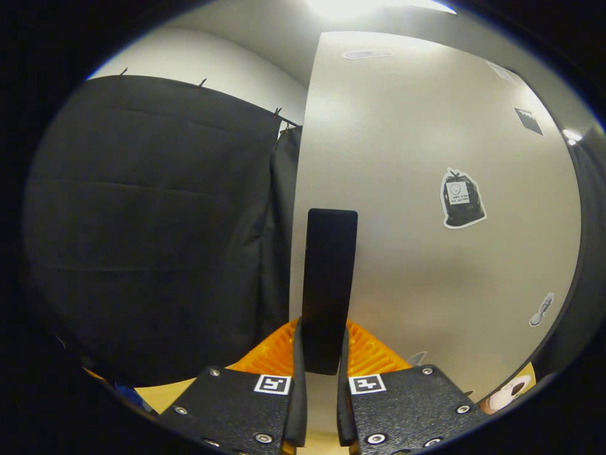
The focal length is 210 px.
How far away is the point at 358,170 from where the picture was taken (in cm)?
16.3

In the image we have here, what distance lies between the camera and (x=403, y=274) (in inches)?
5.46

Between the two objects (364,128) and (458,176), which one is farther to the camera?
(364,128)

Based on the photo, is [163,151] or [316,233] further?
[163,151]

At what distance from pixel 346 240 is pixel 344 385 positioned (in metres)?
0.090

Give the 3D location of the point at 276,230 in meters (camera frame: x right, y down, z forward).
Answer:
(-0.119, 0.017, 0.905)

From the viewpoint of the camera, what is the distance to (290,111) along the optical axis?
58.19 inches

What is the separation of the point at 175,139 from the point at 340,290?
2.612 feet

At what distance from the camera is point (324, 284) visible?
11.9 cm

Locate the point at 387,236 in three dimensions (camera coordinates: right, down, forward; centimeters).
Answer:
(6.6, 0.7, 14.8)

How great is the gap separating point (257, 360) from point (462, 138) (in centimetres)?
23.0

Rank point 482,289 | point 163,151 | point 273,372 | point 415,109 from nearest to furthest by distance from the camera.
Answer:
point 273,372 → point 482,289 → point 415,109 → point 163,151

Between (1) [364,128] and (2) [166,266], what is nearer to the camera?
(1) [364,128]

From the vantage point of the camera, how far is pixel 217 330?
2.482ft

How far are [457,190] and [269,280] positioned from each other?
2.823 feet

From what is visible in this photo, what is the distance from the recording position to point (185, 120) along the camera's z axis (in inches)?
22.48

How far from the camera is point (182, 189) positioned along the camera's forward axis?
2.188 feet

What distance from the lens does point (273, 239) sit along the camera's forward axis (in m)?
0.910

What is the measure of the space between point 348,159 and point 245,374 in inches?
7.42

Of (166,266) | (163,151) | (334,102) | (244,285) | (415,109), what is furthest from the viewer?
(244,285)

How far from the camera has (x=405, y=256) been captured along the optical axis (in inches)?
5.49

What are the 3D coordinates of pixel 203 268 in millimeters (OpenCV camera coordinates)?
(-424, 193, 765)

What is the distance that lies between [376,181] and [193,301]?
866mm
